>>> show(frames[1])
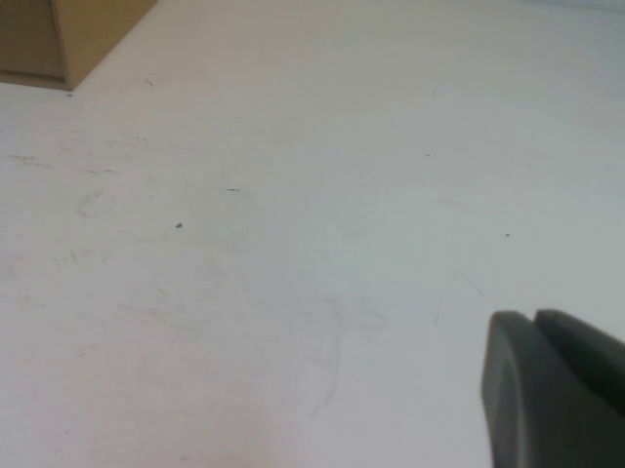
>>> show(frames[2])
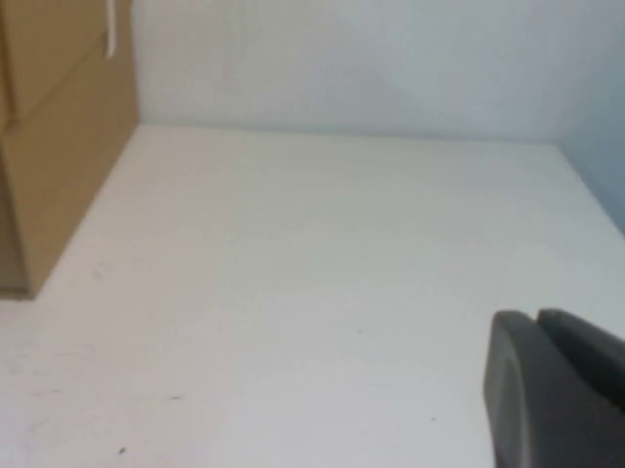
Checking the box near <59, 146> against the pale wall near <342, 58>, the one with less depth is the box.
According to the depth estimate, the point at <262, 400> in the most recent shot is 0.393 meters from the camera.
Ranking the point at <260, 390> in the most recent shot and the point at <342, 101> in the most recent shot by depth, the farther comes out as the point at <342, 101> in the most recent shot.
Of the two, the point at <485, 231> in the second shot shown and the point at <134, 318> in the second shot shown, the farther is the point at <485, 231> in the second shot shown.
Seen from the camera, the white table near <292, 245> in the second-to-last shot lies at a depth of 0.336 meters.
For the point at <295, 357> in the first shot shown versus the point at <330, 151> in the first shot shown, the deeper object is the point at <330, 151> in the first shot shown.
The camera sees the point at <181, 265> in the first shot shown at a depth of 0.317 meters.
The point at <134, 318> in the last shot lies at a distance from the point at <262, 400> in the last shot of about 0.129 meters.
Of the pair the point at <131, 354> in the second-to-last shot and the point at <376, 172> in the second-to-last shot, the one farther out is the point at <376, 172> in the second-to-last shot.
